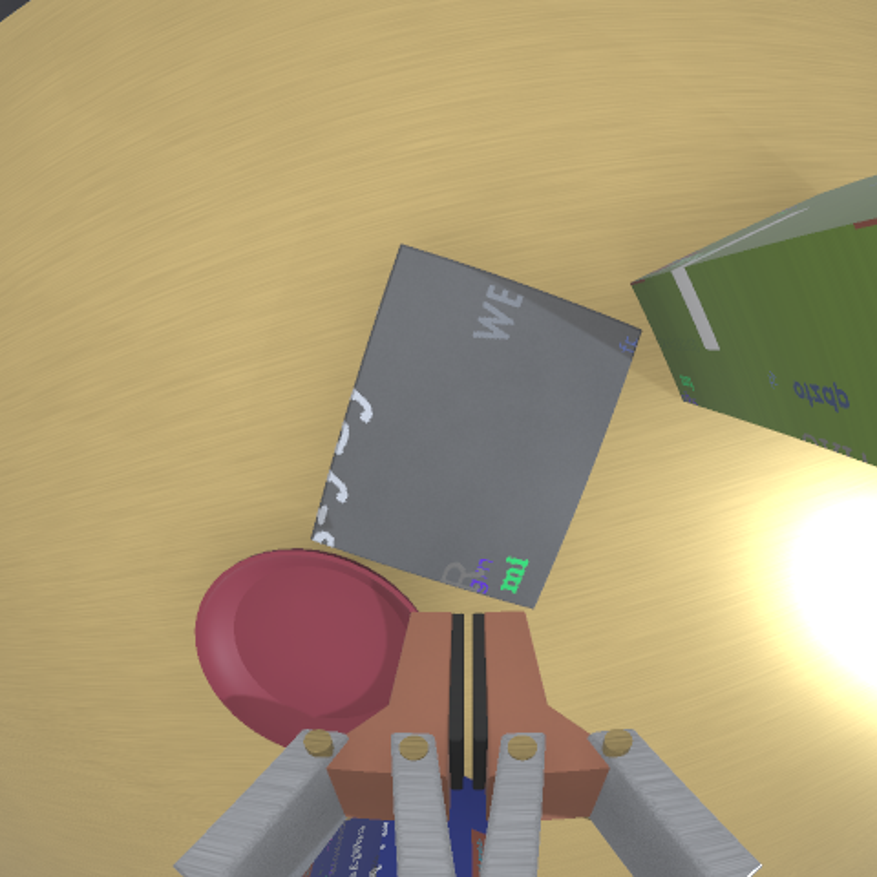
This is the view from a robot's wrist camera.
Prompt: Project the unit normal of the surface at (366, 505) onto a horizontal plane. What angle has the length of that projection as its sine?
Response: 0 degrees

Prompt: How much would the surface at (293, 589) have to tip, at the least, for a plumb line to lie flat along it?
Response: 90 degrees

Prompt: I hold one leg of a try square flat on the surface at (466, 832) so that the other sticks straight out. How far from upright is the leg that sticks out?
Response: 90 degrees

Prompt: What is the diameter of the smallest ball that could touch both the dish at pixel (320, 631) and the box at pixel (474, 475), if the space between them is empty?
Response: 0.005m

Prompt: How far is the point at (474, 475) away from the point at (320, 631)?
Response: 0.077m

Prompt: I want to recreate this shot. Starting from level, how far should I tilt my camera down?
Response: 79 degrees

